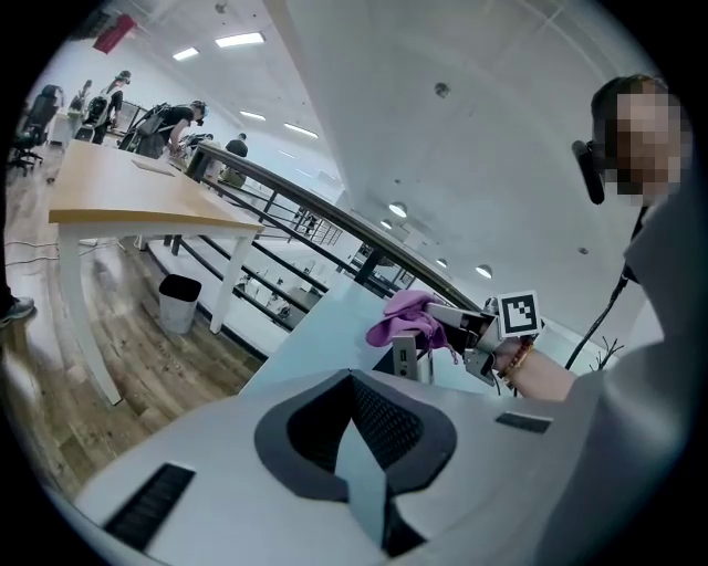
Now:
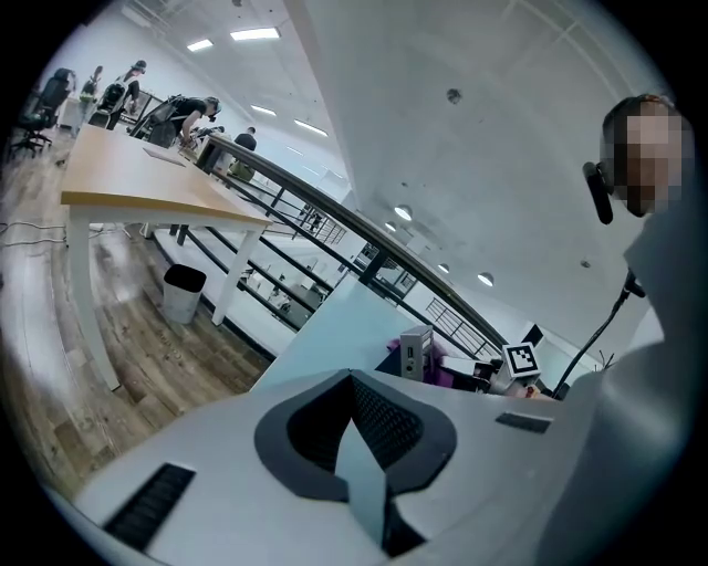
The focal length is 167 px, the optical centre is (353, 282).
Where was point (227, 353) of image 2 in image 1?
[227, 361]
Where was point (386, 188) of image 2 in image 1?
[379, 186]
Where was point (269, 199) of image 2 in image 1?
[262, 204]
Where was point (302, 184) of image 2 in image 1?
[294, 187]
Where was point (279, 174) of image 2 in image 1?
[270, 178]
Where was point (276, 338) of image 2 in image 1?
[274, 343]
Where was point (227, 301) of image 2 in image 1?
[224, 308]
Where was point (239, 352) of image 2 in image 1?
[239, 359]
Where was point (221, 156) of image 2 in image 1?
[211, 163]
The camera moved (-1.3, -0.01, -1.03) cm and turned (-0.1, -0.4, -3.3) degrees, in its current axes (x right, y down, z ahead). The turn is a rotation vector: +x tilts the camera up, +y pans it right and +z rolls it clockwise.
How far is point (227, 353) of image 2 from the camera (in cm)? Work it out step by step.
Match in image 1: (227, 361)
Lens distortion: too large to triangulate
Depth by eye ≈ 80.2 cm
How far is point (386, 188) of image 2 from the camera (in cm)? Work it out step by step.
Match in image 1: (379, 186)
Lens distortion: too large to triangulate
Depth by eye ≈ 470.9 cm
